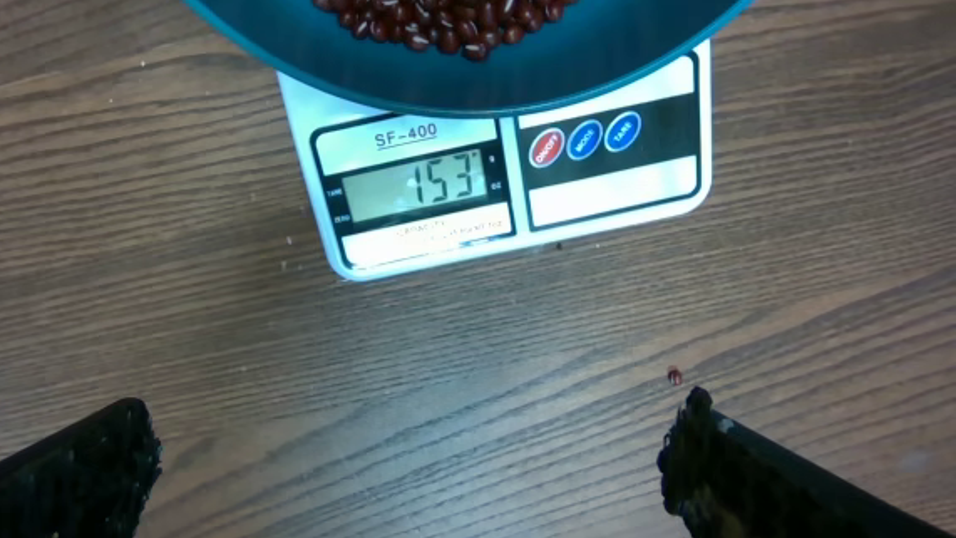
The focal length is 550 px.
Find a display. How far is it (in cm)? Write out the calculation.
Pixel: (441, 180)
Endpoints: (347, 199), (483, 171)
Apparent size = √((483 − 347)² + (199 − 171)²) = 139 px
Physical size ≈ 5.2 cm
Distance from the camera = focal length × physical size / apparent size = 550 × 5.2 / 139 = 20.6 cm
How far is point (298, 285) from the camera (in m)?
0.231
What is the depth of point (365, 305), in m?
0.234
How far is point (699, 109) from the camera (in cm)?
20.1
